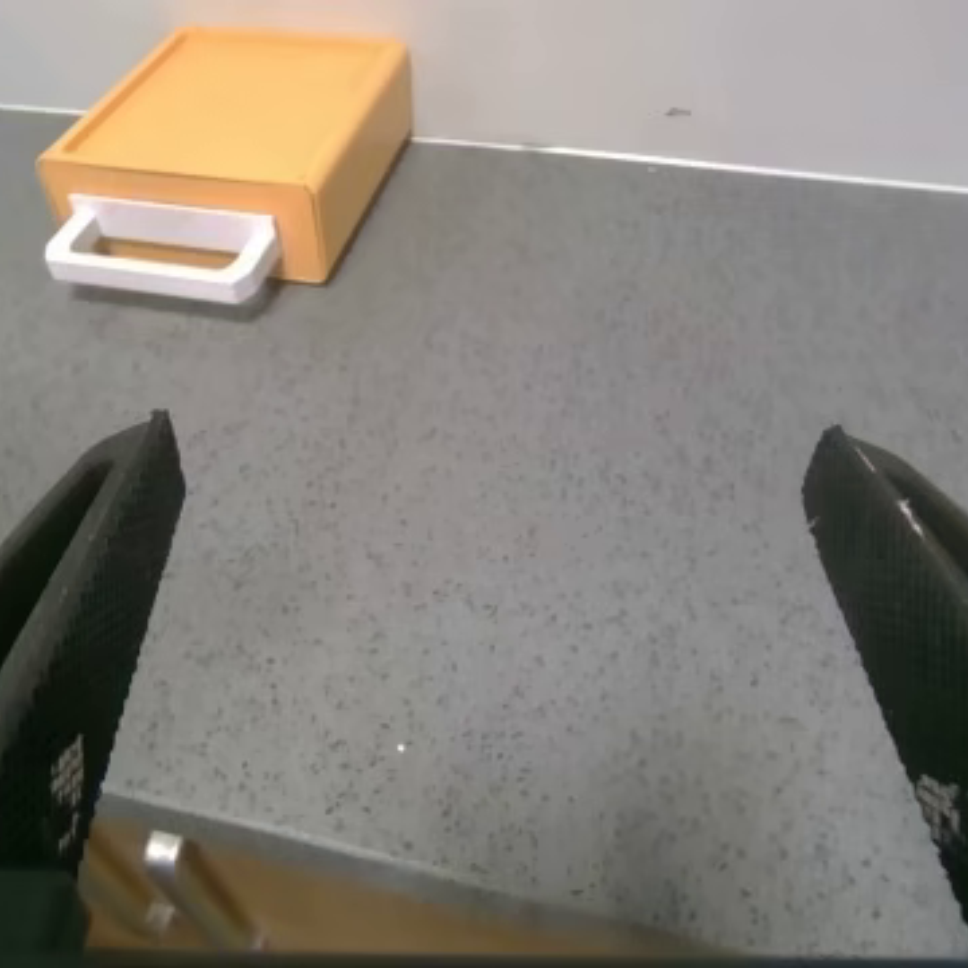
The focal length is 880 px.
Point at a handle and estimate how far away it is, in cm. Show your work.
Location: (221, 229)
Edges: (53, 237), (275, 262)
Apparent span = √((275 - 53)² + (262 - 237)²) = 223 px
Actual span ≈ 15.2 cm
Distance = focal length · actual span / apparent span = 880 · 15.2 / 223 = 60.0 cm
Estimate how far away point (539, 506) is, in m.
0.460
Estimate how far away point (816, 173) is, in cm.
65.9
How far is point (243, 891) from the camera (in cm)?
38.6
